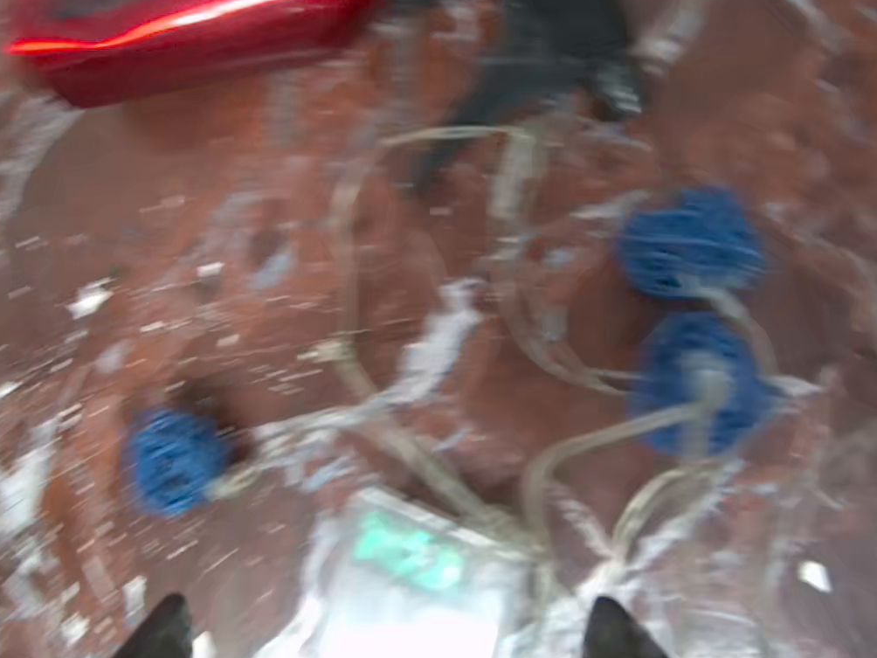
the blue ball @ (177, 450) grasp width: 3.1 centimetres
